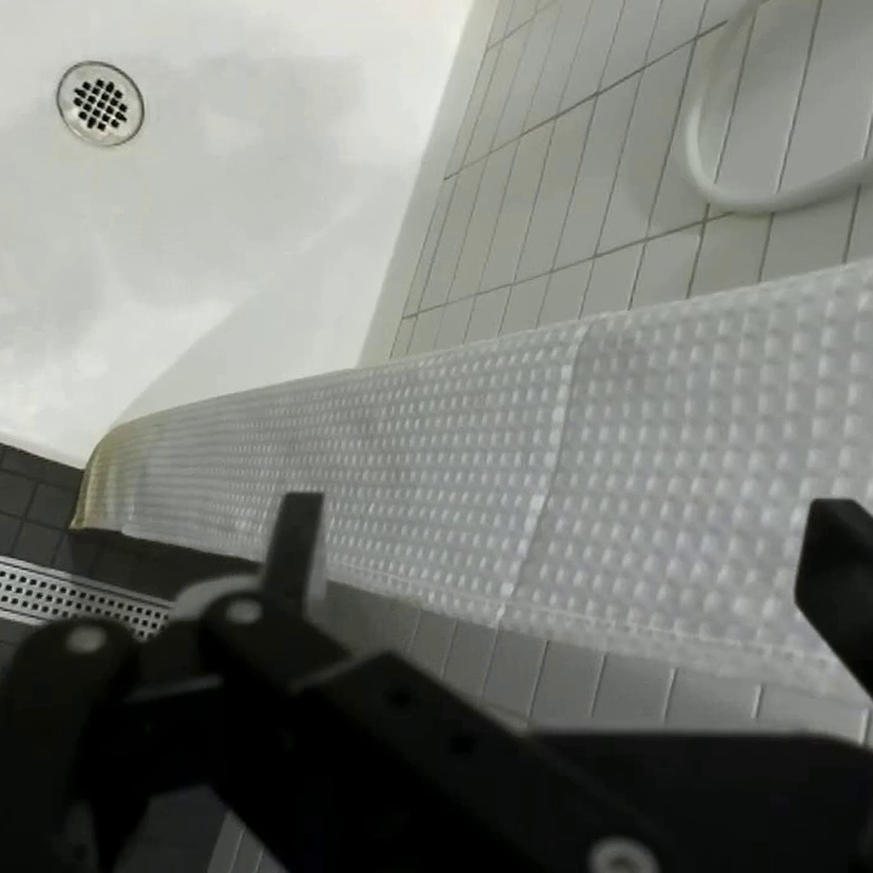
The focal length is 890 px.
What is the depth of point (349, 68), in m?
1.449
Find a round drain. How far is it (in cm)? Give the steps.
Position in the image: (96, 92)
Opposite edges: (57, 104), (142, 104)
Span in the image = 142 - 57 = 85 px
Actual span ~ 11.5 cm
Distance = focal length * actual span / span in the image = 890 * 11.5 / 85 = 120.4 cm
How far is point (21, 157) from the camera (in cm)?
119.7
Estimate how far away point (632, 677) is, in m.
0.721
